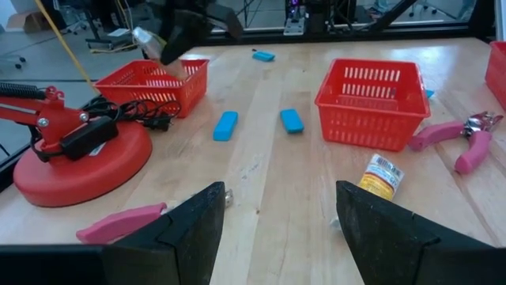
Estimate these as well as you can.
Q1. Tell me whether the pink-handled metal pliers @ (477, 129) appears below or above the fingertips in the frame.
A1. above

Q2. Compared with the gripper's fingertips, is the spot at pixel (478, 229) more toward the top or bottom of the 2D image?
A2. bottom

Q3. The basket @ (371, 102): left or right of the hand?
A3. right

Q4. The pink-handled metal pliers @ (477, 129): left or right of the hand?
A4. right

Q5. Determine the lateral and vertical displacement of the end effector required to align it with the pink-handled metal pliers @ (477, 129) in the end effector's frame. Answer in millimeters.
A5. 245 millimeters right; 27 millimeters down

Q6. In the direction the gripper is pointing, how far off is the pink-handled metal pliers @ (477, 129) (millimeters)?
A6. about 185 millimeters

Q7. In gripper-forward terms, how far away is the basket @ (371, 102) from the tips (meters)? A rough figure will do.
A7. about 0.29 meters

